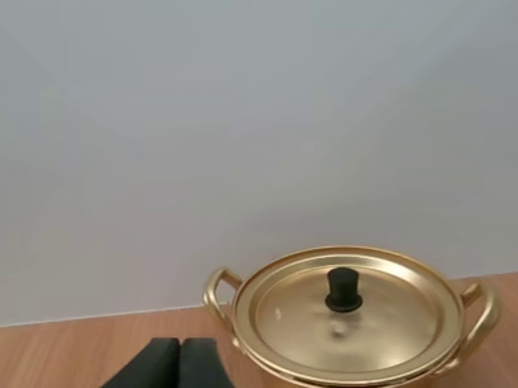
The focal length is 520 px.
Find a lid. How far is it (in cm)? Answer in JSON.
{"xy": [327, 317], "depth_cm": 34.5}
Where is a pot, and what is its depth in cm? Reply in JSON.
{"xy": [351, 330], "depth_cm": 33.0}
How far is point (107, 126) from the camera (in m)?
0.45
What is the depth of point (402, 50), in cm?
42.3
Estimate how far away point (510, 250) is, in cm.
51.1
